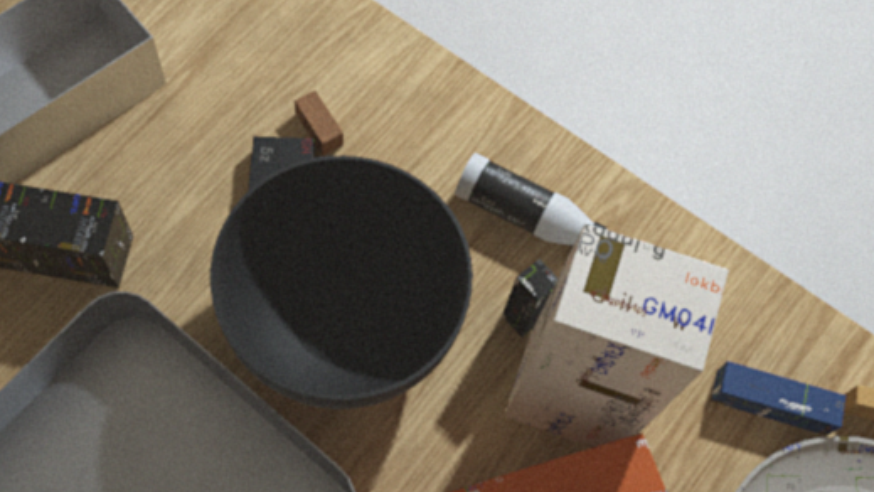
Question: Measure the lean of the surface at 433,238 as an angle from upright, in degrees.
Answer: 19°.

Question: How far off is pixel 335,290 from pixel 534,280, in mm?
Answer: 197 mm.

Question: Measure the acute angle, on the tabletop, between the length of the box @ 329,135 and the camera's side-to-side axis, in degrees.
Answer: 58°.

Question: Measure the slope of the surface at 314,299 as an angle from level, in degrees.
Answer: 0°.

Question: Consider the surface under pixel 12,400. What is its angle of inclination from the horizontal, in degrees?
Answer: 90°.

